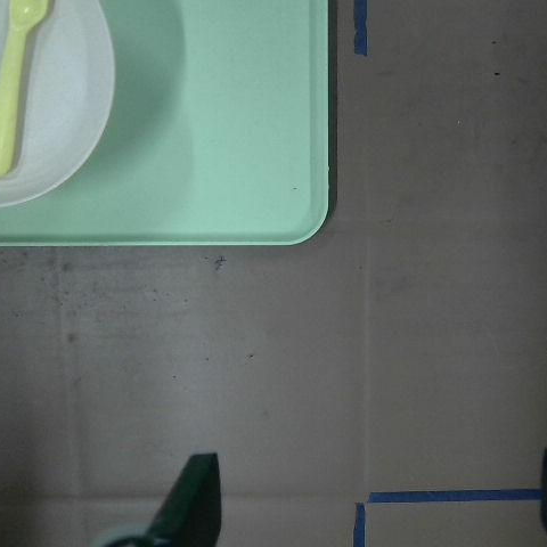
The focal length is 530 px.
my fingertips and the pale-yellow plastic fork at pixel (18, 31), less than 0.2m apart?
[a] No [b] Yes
a
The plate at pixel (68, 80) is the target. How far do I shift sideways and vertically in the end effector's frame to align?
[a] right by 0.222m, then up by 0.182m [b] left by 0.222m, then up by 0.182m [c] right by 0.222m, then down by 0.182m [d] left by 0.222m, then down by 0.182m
b
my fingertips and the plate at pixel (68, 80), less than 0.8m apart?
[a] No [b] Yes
b
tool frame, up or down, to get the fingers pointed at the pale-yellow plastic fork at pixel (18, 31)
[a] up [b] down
a
